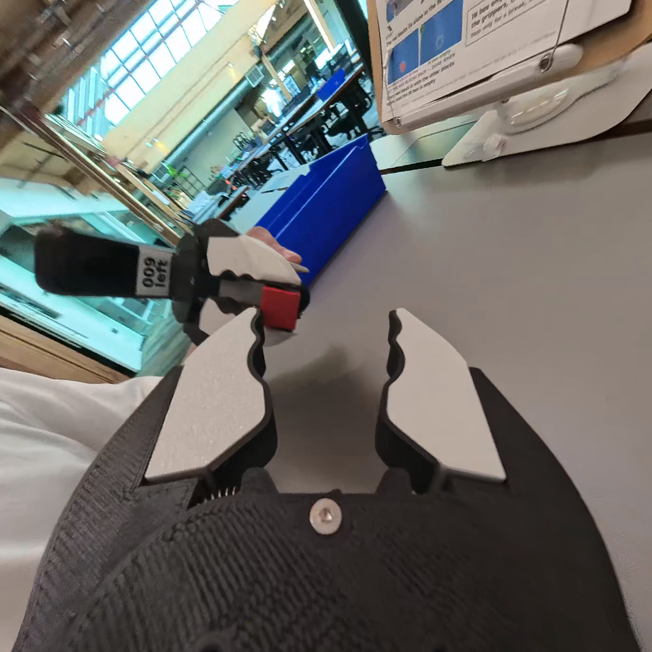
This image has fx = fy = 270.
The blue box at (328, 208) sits 47.0cm from the camera.
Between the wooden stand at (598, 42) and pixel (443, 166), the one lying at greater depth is pixel (443, 166).
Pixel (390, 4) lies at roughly 35.0cm from the camera.
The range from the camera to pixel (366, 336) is 32.1cm.
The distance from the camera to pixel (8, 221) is 383.5cm.
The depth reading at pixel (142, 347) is 469.7cm.
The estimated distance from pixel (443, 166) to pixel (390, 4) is 21.0cm.
